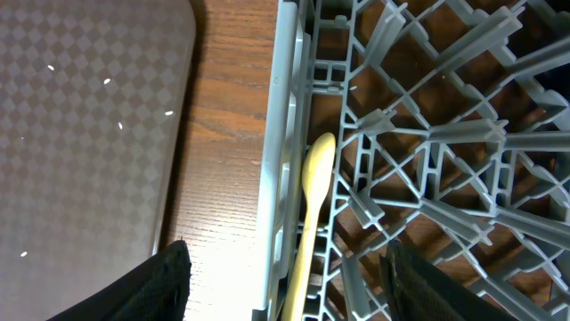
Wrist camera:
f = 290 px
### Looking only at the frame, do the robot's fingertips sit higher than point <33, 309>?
Yes.

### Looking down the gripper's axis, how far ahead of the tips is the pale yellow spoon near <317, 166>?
Approx. 11.6 cm.

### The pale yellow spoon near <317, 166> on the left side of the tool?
no

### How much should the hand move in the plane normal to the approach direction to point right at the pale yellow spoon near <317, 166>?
Right 2.5 cm; down 2.0 cm.

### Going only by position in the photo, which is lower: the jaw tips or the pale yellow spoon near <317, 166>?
The jaw tips.

